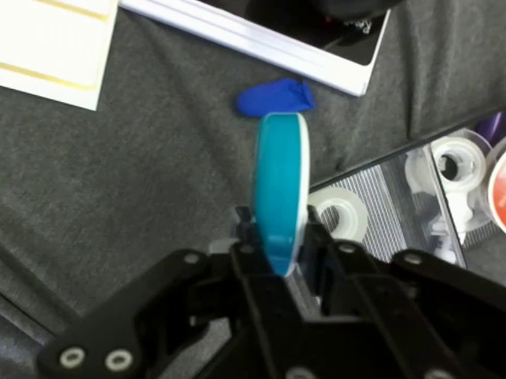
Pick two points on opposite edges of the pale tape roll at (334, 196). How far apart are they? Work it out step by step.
True size: about 5.6 cm
Opposite edges: (325, 188), (362, 240)
Size in the image = sqrt((362 - 325)^2 + (240 - 188)^2) = 64 px
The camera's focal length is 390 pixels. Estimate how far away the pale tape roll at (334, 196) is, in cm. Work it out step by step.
Depth = focal length * true size / size in the image = 390 * 5.6 / 64 = 34.1 cm
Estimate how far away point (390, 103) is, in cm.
32.9
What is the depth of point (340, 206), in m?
0.319
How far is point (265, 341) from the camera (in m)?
0.078
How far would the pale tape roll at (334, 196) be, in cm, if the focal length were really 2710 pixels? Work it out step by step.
Depth = focal length * true size / size in the image = 2710 * 5.6 / 64 = 237.1 cm
